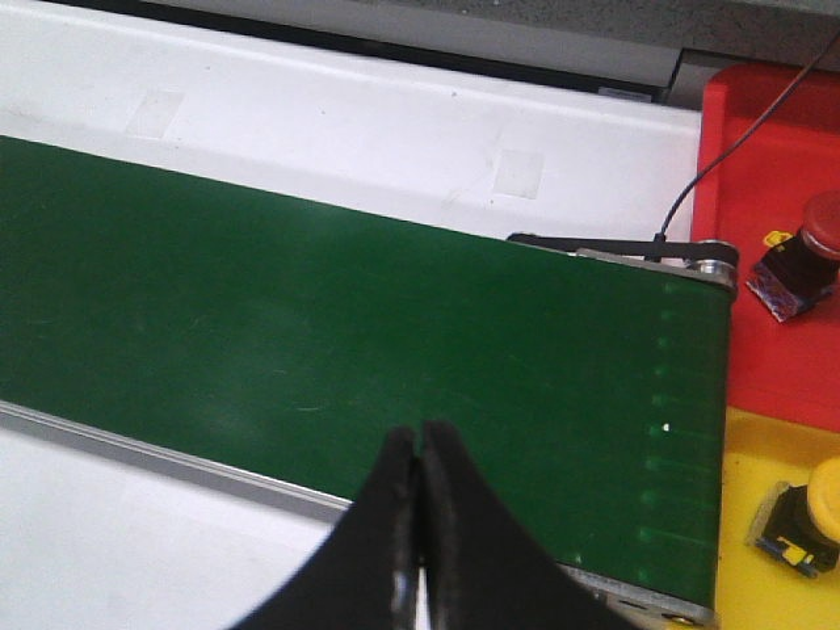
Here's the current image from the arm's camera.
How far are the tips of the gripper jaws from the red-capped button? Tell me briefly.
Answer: My estimate: 301 millimeters.
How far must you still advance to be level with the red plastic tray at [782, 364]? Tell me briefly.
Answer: Looks like 236 millimeters.
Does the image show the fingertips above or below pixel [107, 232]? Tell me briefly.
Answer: In the image, the fingertips are below pixel [107, 232].
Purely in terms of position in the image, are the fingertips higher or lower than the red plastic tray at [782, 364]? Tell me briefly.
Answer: In the image, the fingertips appear lower than the red plastic tray at [782, 364].
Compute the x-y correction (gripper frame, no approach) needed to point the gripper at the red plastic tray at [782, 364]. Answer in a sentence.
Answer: The gripper should go 203 millimeters to the right and 93 millimeters down.
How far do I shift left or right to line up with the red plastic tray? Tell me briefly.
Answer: 203 millimeters to the right.
